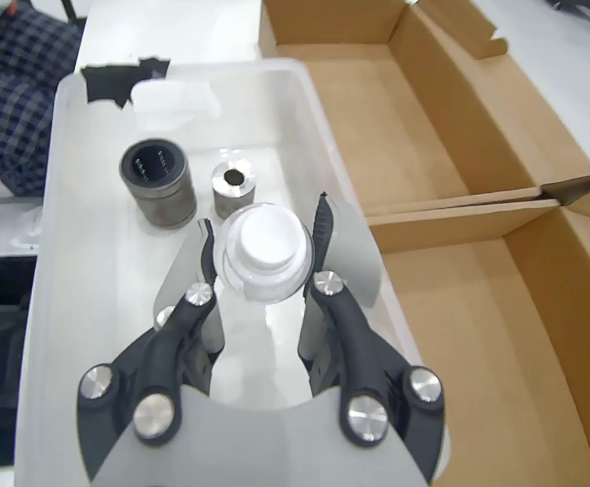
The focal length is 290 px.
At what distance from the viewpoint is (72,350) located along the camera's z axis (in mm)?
172

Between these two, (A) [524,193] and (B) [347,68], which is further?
(B) [347,68]

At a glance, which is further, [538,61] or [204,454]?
[538,61]

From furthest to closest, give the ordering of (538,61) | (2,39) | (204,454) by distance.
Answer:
(538,61), (2,39), (204,454)

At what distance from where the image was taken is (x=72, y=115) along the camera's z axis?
19.2 centimetres

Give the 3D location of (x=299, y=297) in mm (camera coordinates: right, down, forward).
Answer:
(1, 49, 262)

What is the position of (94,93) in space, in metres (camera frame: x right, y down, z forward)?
(-0.160, -0.118, 0.201)

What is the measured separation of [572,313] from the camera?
10.59 inches

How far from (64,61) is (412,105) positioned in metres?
0.591

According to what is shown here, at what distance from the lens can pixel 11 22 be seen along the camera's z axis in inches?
15.09

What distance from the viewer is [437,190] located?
0.334 m

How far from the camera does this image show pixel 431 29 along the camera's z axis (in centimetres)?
35.5

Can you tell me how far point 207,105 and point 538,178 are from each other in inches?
12.92

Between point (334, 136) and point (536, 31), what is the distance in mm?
2976

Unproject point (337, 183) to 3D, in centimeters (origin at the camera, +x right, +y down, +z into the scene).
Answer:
(2.8, -4.1, 19.9)

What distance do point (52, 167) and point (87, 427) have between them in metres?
0.178

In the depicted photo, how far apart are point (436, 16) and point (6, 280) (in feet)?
2.775

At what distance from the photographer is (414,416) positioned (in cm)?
6.7

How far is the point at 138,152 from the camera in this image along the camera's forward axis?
0.208 metres

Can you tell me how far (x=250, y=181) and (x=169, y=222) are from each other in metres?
0.082

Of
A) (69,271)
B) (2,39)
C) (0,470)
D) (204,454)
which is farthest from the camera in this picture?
(2,39)

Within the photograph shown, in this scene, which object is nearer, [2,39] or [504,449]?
[504,449]

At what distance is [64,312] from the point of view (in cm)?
16.6
